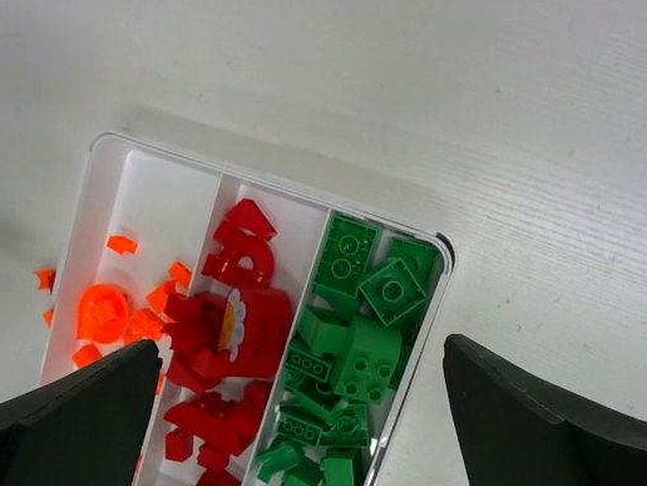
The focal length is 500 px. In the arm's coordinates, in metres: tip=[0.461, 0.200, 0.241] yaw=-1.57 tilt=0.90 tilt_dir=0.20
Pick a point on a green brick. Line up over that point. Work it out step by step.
Green brick: pixel (391, 289)
Where the gripper would land: (373, 313)
Offset right in the picture ≈ 0.010 m
Offset up in the picture ≈ 0.015 m
Picture right, in the arm's axes = (cos(yaw), sin(yaw)) = (cos(-1.57), sin(-1.57)) = (0.001, -1.000)
Picture up, in the arm's axes = (-sin(yaw), cos(yaw)) = (1.000, 0.001)
Move = offset right * picture right + offset up * picture up = 0.010 * (0.001, -1.000) + 0.015 * (1.000, 0.001) = (0.015, -0.010) m
Target = tip + move = (0.461, 0.200) + (0.015, -0.010) = (0.476, 0.190) m
Length of the move = sqrt(0.015^2 + (-0.010)^2) = 0.018 m
Lined up before moving (within 0.02 m)? 0.018 < 0.02, so yes
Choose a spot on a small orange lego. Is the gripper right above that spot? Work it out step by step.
Small orange lego: pixel (123, 245)
Where the gripper would land: (373, 313)
Offset right in the picture ≈ -0.197 m
Offset up in the picture ≈ 0.050 m
Picture right, in the arm's axes = (cos(yaw), sin(yaw)) = (cos(-1.57), sin(-1.57)) = (0.001, -1.000)
Picture up, in the arm's axes = (-sin(yaw), cos(yaw)) = (1.000, 0.001)
Move = offset right * picture right + offset up * picture up = -0.197 * (0.001, -1.000) + 0.050 * (1.000, 0.001) = (0.050, 0.197) m
Target = tip + move = (0.461, 0.200) + (0.050, 0.197) = (0.511, 0.397) m
Length of the move = sqrt(0.050^2 + 0.197^2) = 0.203 m
Lined up (within 0.02 m)? 0.203 >= 0.02, so no
